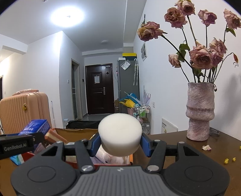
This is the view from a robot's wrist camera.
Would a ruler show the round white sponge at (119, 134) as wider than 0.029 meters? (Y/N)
Y

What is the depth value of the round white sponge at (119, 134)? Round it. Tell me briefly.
0.12 meters from the camera.

